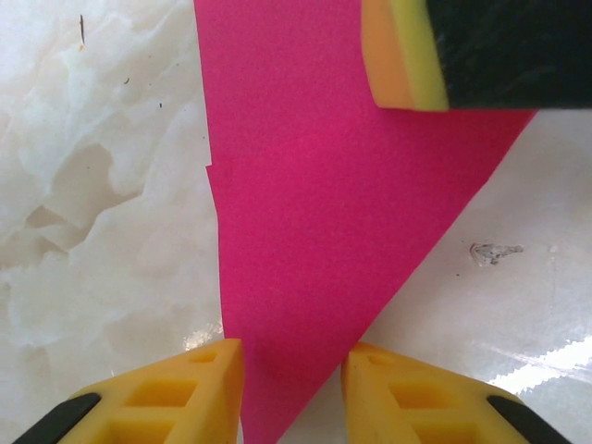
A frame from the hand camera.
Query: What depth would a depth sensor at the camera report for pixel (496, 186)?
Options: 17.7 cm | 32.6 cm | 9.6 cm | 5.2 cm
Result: 9.6 cm
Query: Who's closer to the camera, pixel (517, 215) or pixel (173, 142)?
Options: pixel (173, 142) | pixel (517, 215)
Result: pixel (517, 215)
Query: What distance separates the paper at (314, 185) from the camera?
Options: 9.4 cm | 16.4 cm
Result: 9.4 cm
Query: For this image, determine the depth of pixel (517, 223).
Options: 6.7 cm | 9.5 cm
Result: 9.5 cm
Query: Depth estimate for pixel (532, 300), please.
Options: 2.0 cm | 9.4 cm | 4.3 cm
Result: 9.4 cm
